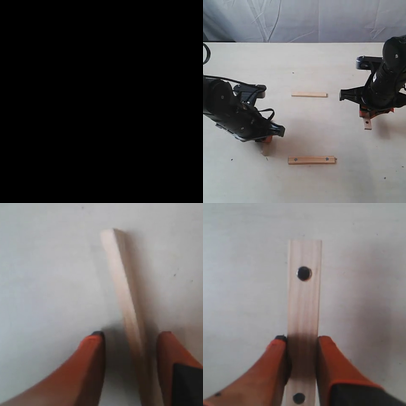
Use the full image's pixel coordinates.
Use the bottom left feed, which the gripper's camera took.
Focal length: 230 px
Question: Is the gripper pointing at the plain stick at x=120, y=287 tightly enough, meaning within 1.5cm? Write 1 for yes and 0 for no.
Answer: 0

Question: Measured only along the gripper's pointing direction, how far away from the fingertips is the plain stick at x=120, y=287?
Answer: ~0.006m

